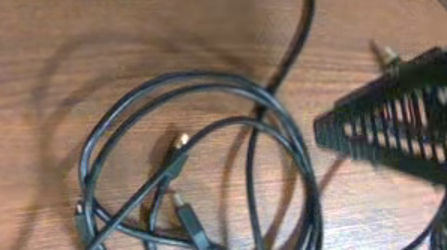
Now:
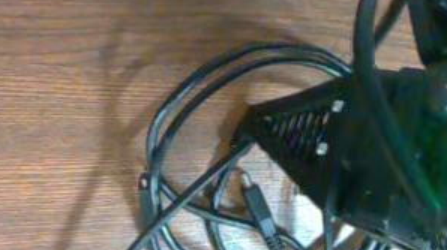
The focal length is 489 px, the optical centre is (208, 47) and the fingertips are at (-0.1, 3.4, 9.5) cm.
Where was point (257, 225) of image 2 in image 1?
[191, 241]
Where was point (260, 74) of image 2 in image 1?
[183, 102]
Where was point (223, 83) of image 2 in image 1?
[149, 111]
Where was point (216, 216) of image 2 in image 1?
[153, 236]
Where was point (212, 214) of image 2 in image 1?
[149, 235]
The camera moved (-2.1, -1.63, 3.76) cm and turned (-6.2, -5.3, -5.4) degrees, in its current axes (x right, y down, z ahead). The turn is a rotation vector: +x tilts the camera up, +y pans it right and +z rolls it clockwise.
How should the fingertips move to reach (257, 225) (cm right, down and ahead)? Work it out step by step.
In image 1: (191, 241)
Lens distortion: small
Corrected for the turn = (191, 241) rotated by (6.2, 5.3, 5.4) degrees = (221, 182)
Parallax in y = 182 - 225 = -43 px
Pixels from centre = 182 - 47 = 135 px
Depth = (focal length * move down - pixels from centre * move ahead) / parallax = (489 * (-1.63) - 135 * 3.76) / (-43) = (-797.07 - 507.6) / (-43) = -1304.67 / (-43) = 30.3 cm
Right of the camera = (x - centre x) * depth / focal length = (257 - 208) * 30.3 / 489 = 3.0 cm
Down from the camera = (y - centre y) * depth / focal length = (225 - 47) * 30.3 / 489 = 11.0 cm
From the fingertips = (right, down, depth) - fingertips = (3.0, 11.0, 30.3) - (-0.1, 3.4, 9.5) = (3.1, 7.6, 20.8) cm
If I closed now, would that point be between the fingertips? no
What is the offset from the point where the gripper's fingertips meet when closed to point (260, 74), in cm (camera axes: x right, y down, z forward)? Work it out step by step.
In image 1: (183, 102)
Lens distortion: small
Corrected for the turn = (183, 102) rotated by (6.2, 5.3, 5.4) degrees = (226, 48)
Parallax in x = 226 - 260 = -34 px
Pixels from centre = 226 - 208 = 18 px
Depth = (focal length * move right - pixels from centre * move ahead) / parallax = (489 * (-2.1) - 18 * 3.76) / (-34) = (-1026.9 - 67.68) / (-34) = -1094.58 / (-34) = 32.2 cm
Right of the camera = (x - centre x) * depth / focal length = (260 - 208) * 32.2 / 489 = 3.4 cm
Down from the camera = (y - centre y) * depth / focal length = (74 - 47) * 32.2 / 489 = 1.8 cm
From the fingertips = (right, down, depth) - fingertips = (3.4, 1.8, 32.2) - (-0.1, 3.4, 9.5) = (3.5, -1.6, 22.7) cm
If I closed now, would that point be between the fingertips? no
